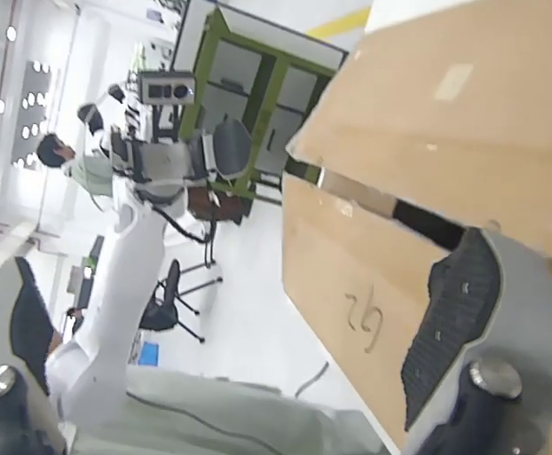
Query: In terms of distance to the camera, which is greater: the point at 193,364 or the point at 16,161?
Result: the point at 16,161
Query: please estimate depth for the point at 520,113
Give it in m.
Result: 0.19 metres
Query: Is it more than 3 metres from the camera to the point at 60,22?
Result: yep
